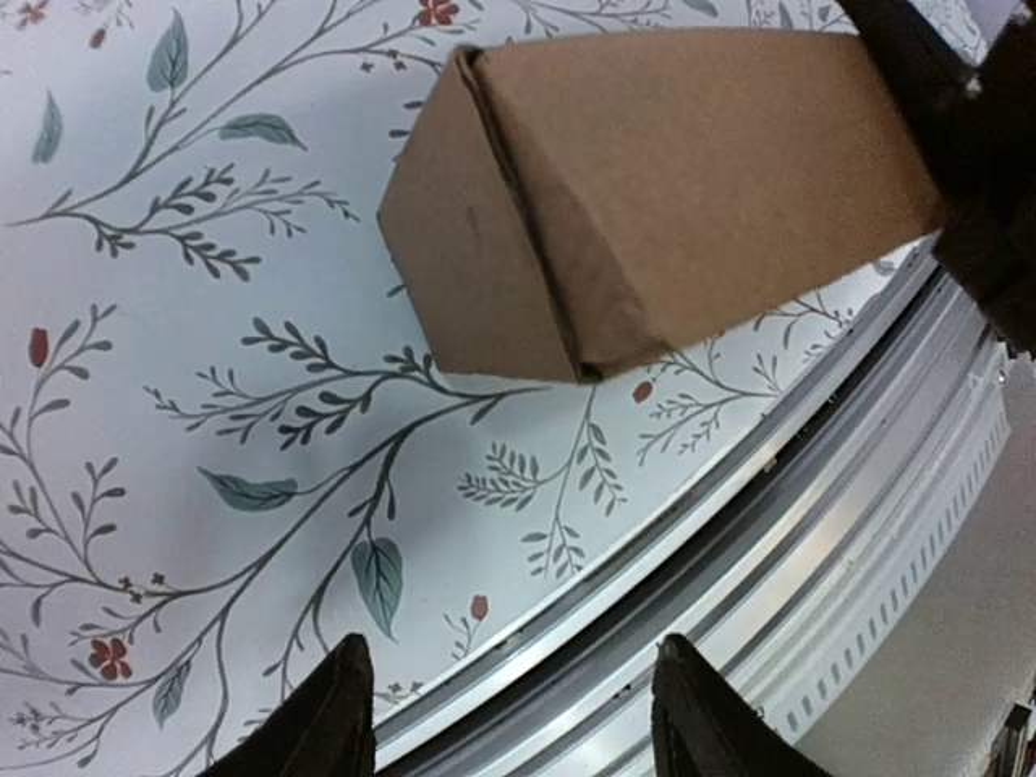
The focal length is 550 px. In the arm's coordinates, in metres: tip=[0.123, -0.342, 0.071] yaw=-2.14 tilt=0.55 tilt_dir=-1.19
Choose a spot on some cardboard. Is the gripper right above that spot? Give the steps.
Cardboard: pixel (609, 198)
Going straight down, the gripper lands at: (437, 557)
Gap right in the image ≈ 0.002 m
Gap up in the image ≈ 0.075 m
Image right, in the arm's axes = (cos(yaw), sin(yaw)) = (cos(-2.14), sin(-2.14)) = (-0.539, -0.842)
Image up, in the arm's axes = (-sin(yaw), cos(yaw)) = (0.842, -0.539)
Move = gap right × image right + gap up × image up = 0.002 × (-0.539, -0.842) + 0.075 × (0.842, -0.539) = (0.062, -0.042) m
New position = tip + move = (0.123, -0.342) + (0.062, -0.042) = (0.185, -0.384) m
Length of the move = √(0.062² + (-0.042)²) = 0.075 m
Lined up (within 0.02 m)? 0.075 ≥ 0.02, so no
